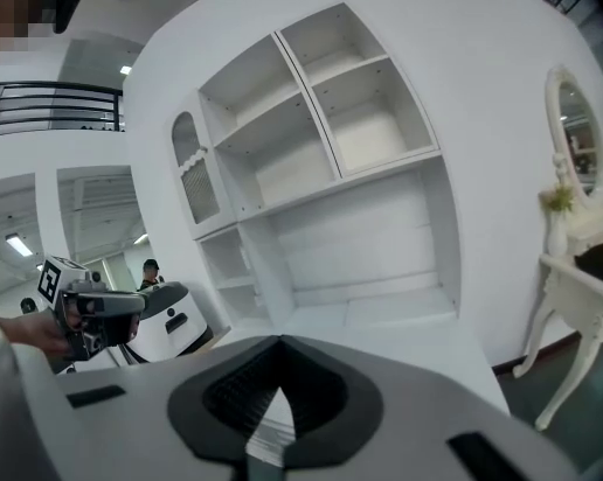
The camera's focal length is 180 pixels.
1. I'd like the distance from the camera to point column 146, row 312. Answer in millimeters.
709
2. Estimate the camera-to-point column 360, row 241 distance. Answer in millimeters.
742
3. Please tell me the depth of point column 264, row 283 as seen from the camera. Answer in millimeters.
701
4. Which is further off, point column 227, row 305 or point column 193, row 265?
point column 193, row 265
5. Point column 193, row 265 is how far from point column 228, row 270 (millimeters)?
513
